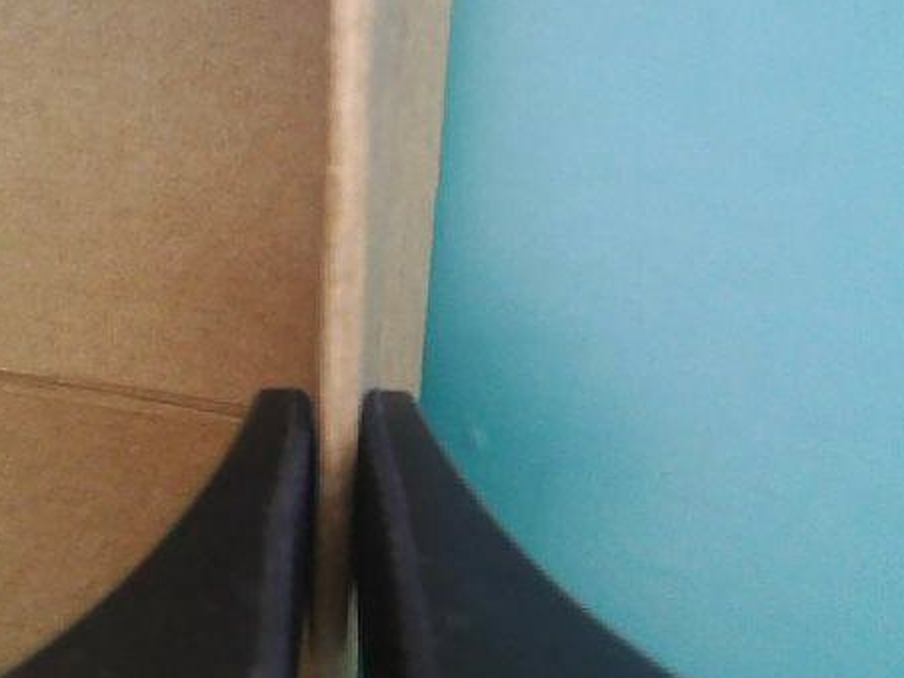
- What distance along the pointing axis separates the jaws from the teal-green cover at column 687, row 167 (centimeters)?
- 13.3 centimeters
